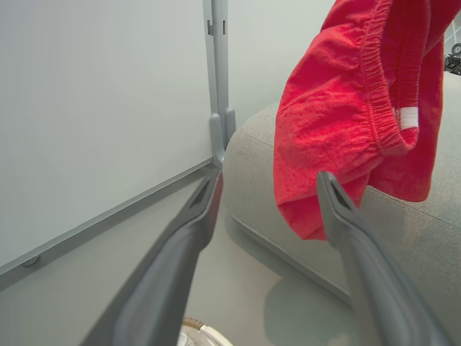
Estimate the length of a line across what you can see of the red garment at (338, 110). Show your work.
Real span ≈ 14.4 cm
Edges: (281, 100), (438, 129)
Span in the image = sqrt((438 - 281)^2 + (129 - 100)^2) = 160 px
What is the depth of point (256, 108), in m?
0.918
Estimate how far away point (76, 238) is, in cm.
61.0
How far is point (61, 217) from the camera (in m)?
0.516
